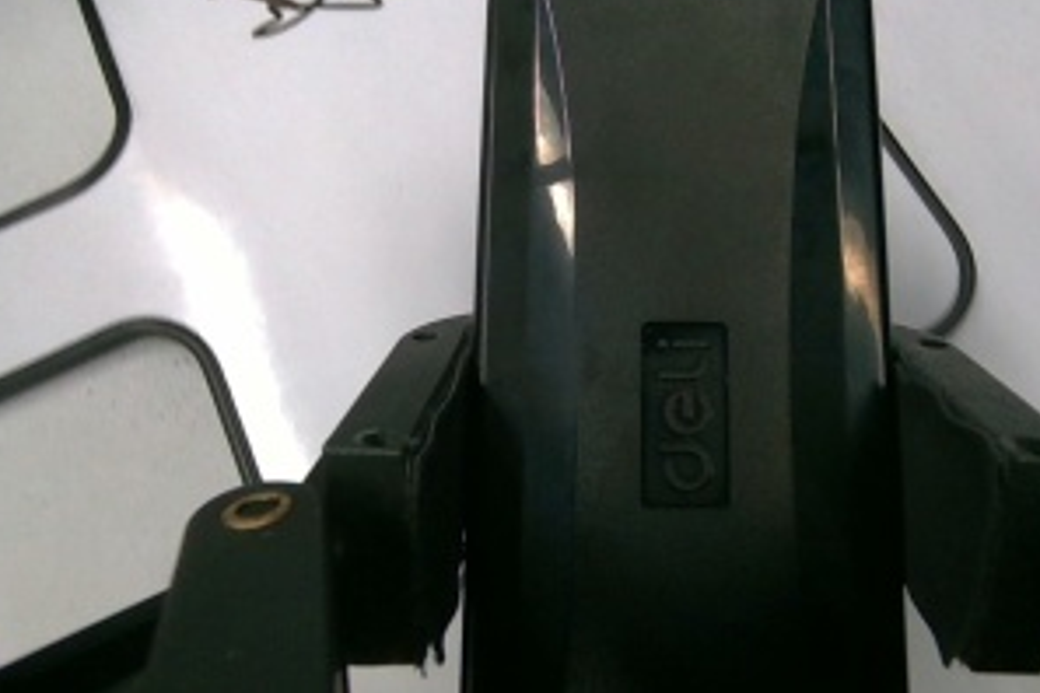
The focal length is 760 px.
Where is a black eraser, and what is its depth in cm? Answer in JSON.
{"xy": [674, 330], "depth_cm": 7.9}
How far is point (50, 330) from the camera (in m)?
0.170
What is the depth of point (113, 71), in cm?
19.2
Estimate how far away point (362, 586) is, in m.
0.066
